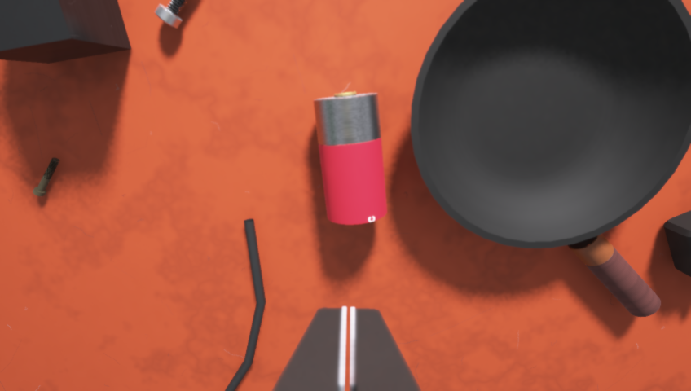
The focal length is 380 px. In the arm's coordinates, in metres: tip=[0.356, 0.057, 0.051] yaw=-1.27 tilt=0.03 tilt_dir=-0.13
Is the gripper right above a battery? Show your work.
Battery: at (351, 157)
Spot straight below the gripper: (347, 223)
Gap right in the picture ≈ 0.001 m
Gap up in the picture ≈ 0.035 m
Picture right, in the arm's axes = (cos(yaw), sin(yaw)) = (cos(-1.27), sin(-1.27)) = (0.296, -0.955)
Picture up, in the arm's axes = (-sin(yaw), cos(yaw)) = (0.955, 0.296)
Move = gap right · picture right + gap up · picture up = 0.001 · (0.296, -0.955) + 0.035 · (0.955, 0.296) = (0.034, 0.009) m
Target = tip + move = (0.356, 0.057) + (0.034, 0.009) = (0.390, 0.066) m
Length of the move = √(0.034² + 0.009²) = 0.035 m
Lined up (within 0.02 m)? 0.035 ≥ 0.02, so no
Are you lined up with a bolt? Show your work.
Bolt: at (46, 177)
Spot straight below the gripper: (347, 223)
Gap right in the picture ≈ -0.136 m
Gap up in the picture ≈ 0.021 m
Picture right, in the arm's axes = (cos(yaw), sin(yaw)) = (cos(-1.27), sin(-1.27)) = (0.296, -0.955)
Picture up, in the arm's axes = (-sin(yaw), cos(yaw)) = (0.955, 0.296)
Move = gap right · picture right + gap up · picture up = -0.136 · (0.296, -0.955) + 0.021 · (0.955, 0.296) = (-0.020, 0.136) m
Target = tip + move = (0.356, 0.057) + (-0.020, 0.136) = (0.336, 0.193) m
Length of the move = √((-0.020)² + 0.136²) = 0.137 m
Lined up (within 0.02 m)? 0.137 ≥ 0.02, so no
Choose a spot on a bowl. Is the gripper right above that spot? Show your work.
Bowl: at (552, 115)
Spot straight below the gripper: (347, 223)
Gap right in the picture ≈ 0.087 m
Gap up in the picture ≈ 0.051 m
Picture right, in the arm's axes = (cos(yaw), sin(yaw)) = (cos(-1.27), sin(-1.27)) = (0.296, -0.955)
Picture up, in the arm's axes = (-sin(yaw), cos(yaw)) = (0.955, 0.296)
Move = gap right · picture right + gap up · picture up = 0.087 · (0.296, -0.955) + 0.051 · (0.955, 0.296) = (0.074, -0.068) m
Target = tip + move = (0.356, 0.057) + (0.074, -0.068) = (0.430, -0.011) m
Length of the move = √(0.074² + (-0.068)²) = 0.100 m
Lined up (within 0.02 m)? 0.100 ≥ 0.02, so no
